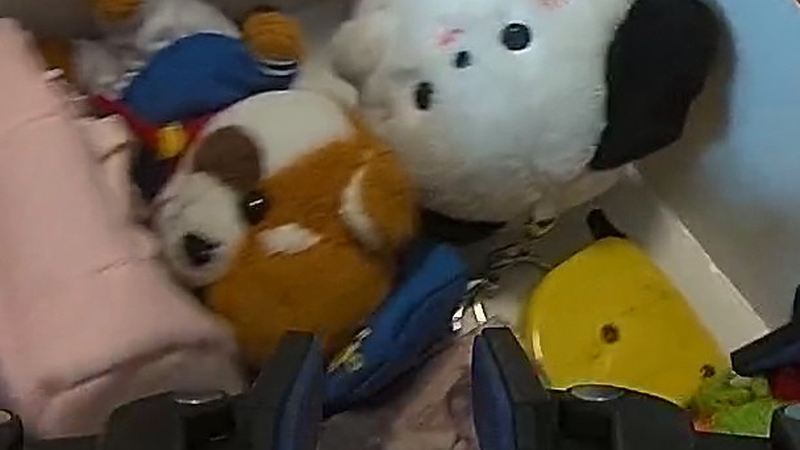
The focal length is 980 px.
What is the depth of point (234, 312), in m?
0.21
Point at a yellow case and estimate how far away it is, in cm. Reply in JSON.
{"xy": [616, 321], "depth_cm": 25.5}
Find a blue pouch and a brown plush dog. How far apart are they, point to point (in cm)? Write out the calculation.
Blue pouch: at (405, 321), depth ≈ 21.9 cm
Brown plush dog: at (284, 216), depth ≈ 21.5 cm
Offset in the image plane ≈ 3.6 cm
Depth offset = 21.9 − 21.5 = 0.4 cm
Straight-line distance = √(offset in the image plane² + depth offset²) = √(3.6² + 0.4²) = 3.6 cm
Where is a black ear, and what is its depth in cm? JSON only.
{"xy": [659, 75], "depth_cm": 23.9}
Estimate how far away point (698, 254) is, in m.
0.29
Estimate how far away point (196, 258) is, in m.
0.22
